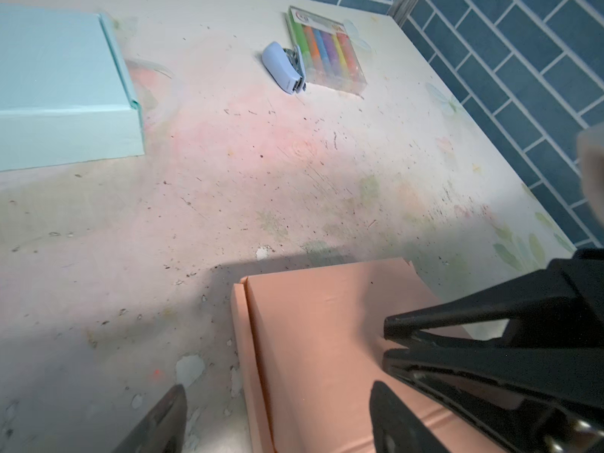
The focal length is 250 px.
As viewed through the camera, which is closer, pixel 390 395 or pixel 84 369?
pixel 390 395

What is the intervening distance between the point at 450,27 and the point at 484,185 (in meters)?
0.39

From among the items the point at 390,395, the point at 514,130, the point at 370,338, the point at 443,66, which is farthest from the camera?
the point at 443,66

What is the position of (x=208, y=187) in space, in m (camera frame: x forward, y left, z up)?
(0.231, 0.088, 0.033)

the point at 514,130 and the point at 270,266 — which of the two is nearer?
the point at 270,266

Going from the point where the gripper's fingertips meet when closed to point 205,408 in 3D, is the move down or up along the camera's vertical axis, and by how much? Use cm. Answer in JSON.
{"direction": "down", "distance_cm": 5.3}

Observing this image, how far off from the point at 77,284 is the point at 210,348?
0.10m

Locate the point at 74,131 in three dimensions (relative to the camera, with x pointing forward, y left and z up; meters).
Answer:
(0.173, 0.165, 0.064)

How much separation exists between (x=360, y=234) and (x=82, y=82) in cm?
27.0

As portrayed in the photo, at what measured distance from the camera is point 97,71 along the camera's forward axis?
0.613ft

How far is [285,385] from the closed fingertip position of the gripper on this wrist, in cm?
3.4

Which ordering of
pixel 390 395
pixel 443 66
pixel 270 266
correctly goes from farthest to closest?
pixel 443 66, pixel 270 266, pixel 390 395

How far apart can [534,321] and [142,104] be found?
325mm

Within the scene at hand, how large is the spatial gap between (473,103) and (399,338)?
2.139 feet

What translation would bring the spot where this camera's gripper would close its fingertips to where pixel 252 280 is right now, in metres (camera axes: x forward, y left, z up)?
(0.072, 0.023, 0.025)

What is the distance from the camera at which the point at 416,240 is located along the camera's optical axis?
0.32 metres

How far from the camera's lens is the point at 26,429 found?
11.3cm

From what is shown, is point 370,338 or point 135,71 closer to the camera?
point 370,338

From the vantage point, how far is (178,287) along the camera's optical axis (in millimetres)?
179

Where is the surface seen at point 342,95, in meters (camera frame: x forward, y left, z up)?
(0.403, -0.058, 0.180)

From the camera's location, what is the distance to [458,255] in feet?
1.12

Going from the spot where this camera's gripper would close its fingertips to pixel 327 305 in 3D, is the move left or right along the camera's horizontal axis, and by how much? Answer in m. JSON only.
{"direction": "right", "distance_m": 0.026}

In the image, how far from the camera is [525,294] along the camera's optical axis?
0.13 m

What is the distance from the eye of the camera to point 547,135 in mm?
545

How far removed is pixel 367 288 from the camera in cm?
18.7

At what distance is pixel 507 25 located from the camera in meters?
0.56

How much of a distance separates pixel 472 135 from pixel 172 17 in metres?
0.53
